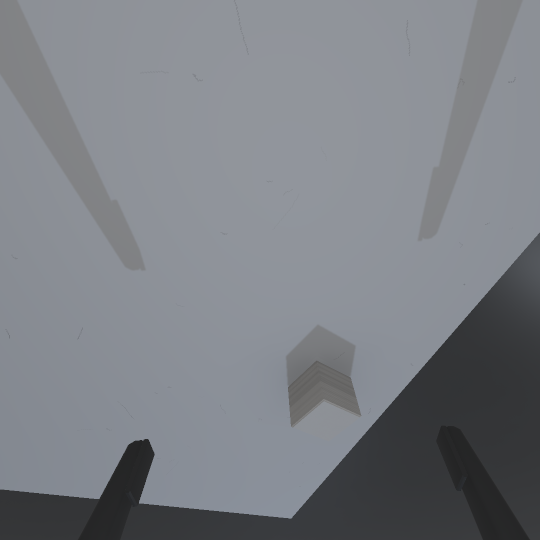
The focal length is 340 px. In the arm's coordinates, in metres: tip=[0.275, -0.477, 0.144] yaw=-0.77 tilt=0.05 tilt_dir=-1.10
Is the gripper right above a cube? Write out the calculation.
Cube: pixel (322, 402)
Going straight down, the gripper lands at: (287, 341)
Error right in the picture ≈ 0.015 m
Error up in the picture ≈ -0.016 m
Picture right, in the arm's axes = (cos(yaw), sin(yaw)) = (cos(-0.77), sin(-0.77)) = (0.718, -0.696)
Picture up, in the arm's axes = (-sin(yaw), cos(yaw)) = (0.696, 0.718)
Move = error right × picture right + error up × picture up = 0.015 × (0.718, -0.696) + (-0.016) × (0.696, 0.718) = (0.000, -0.022) m
Target = tip + move = (0.275, -0.477) + (0.000, -0.022) = (0.275, -0.499) m
Distance to move = √(0.000² + (-0.022)²) = 0.022 m
Lined up (within 0.02 m)? 0.022 ≥ 0.02, so no
